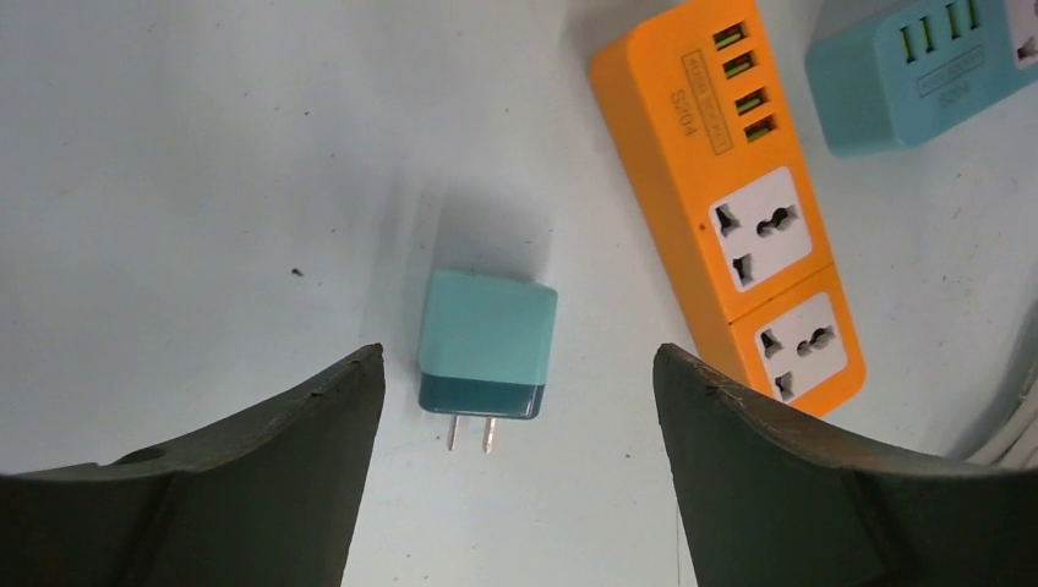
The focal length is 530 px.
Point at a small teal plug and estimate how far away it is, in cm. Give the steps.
Pixel: (487, 324)
Opposite edges: (419, 355), (547, 373)
Size in pixels = √((547 - 419)² + (373 - 355)²) = 129 px
Physical size ≈ 4.1 cm
Distance from the camera = focal length × physical size / size in pixels = 530 × 4.1 / 129 = 16.8 cm
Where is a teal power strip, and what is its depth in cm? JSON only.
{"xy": [917, 61], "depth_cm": 18.7}
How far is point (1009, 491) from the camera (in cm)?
4.3
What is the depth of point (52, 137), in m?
0.149
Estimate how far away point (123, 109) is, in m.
0.152
